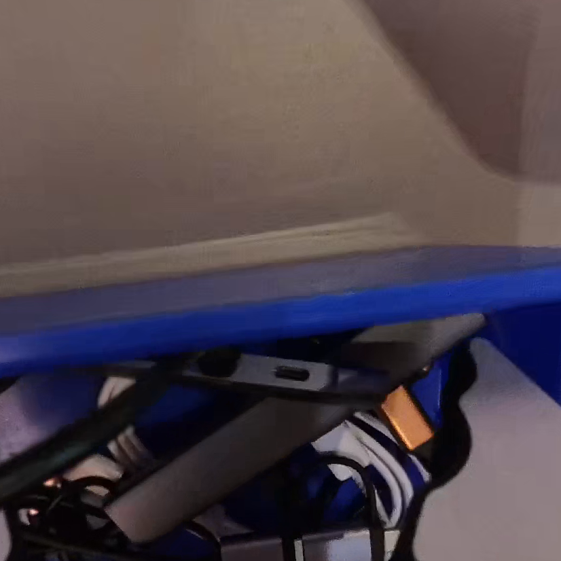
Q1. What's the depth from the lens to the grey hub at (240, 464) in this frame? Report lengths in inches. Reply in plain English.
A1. The grey hub at (240, 464) lies at roughly 5.9 in from the camera.

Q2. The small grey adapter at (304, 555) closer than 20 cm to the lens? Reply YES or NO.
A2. YES

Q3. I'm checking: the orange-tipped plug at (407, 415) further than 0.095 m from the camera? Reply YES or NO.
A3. YES

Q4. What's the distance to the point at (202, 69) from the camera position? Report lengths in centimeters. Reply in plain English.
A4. The camera is separated from the point at (202, 69) by 16.2 cm.

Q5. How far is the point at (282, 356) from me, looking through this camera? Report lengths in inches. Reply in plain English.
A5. The estimated depth of the point at (282, 356) from the camera is 5.8 in.

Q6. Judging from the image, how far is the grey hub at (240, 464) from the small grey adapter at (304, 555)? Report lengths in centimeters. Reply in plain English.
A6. A straight line from the grey hub at (240, 464) to the small grey adapter at (304, 555) would be 4.7 cm long.

